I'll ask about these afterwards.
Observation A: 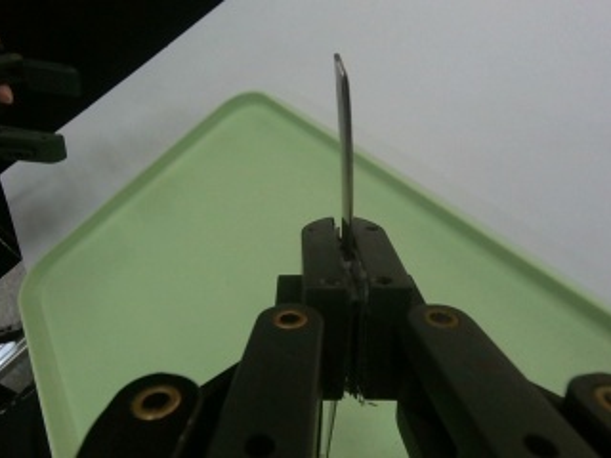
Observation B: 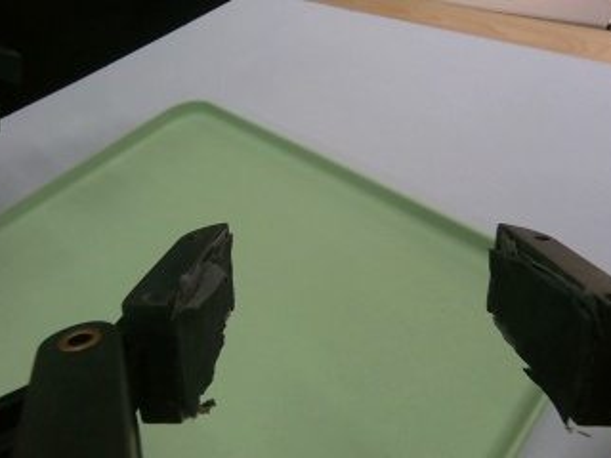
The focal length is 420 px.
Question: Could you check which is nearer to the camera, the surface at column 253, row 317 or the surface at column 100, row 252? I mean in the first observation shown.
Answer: the surface at column 253, row 317

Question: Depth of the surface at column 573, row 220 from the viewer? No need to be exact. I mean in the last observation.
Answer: about 25 cm

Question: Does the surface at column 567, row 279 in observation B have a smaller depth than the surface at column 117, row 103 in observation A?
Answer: yes

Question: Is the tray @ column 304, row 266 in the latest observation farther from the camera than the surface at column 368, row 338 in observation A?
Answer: yes

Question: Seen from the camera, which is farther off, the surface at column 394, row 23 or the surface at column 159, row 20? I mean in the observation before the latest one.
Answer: the surface at column 159, row 20

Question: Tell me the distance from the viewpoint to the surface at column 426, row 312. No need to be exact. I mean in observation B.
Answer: about 23 cm

